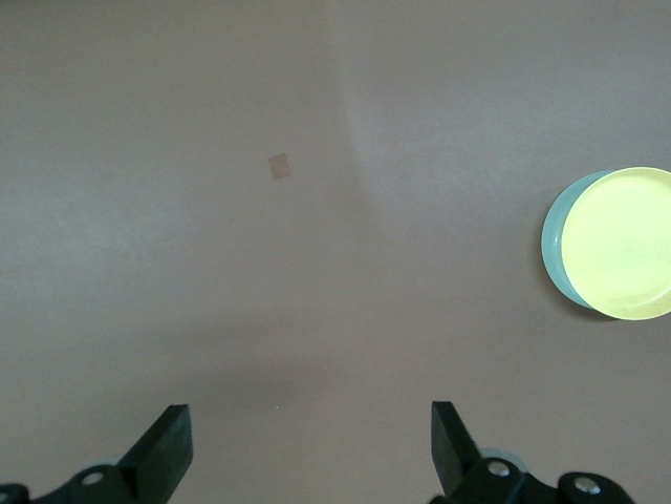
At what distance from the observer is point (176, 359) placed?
542 mm

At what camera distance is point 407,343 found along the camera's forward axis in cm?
53.6

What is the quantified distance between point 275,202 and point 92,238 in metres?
0.248

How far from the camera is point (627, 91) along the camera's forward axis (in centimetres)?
51.1

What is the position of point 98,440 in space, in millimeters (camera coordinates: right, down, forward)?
(-330, 252, 552)

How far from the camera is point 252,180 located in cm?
52.5

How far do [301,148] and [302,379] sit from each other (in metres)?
0.303

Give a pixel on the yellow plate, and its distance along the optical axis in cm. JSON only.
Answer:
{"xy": [624, 244], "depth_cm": 51.4}

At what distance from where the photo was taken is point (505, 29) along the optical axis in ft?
1.668

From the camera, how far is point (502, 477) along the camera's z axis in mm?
100

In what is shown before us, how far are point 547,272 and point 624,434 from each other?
24.2cm

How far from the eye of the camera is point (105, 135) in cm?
52.5

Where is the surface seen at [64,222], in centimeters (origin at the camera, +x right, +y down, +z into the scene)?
(-36.3, -4.6, 53.3)

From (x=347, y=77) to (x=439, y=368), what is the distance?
396mm

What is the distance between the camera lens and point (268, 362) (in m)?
0.540
